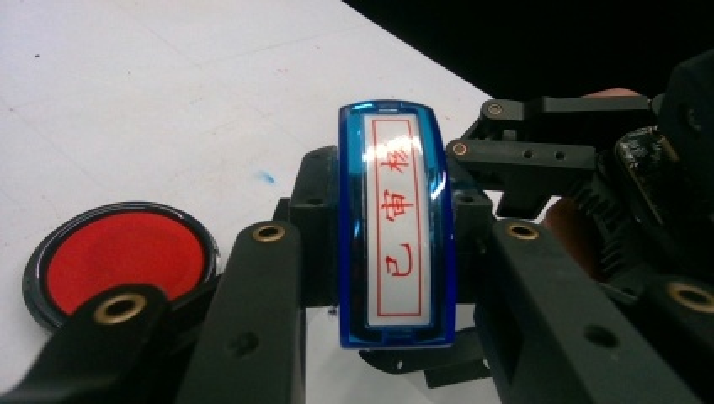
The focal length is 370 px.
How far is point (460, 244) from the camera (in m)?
0.08
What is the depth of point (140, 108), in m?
0.23
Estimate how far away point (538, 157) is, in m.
0.12
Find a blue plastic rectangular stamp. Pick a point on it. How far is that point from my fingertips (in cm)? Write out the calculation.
Where the fingertips would meet: at (373, 186), depth ≈ 10.8 cm
Blue plastic rectangular stamp: at (398, 278), depth ≈ 7.9 cm
Ahead = object depth − fingertip depth = 7.9 − 10.8 = -2.9 cm
Right of the fingertips ≈ 0.4 cm
Down from the fingertips ≈ 2.1 cm
Total distance = √(ahead² + right² + down²) = √((-2.9)² + 0.4² + 2.1²) = 3.6 cm
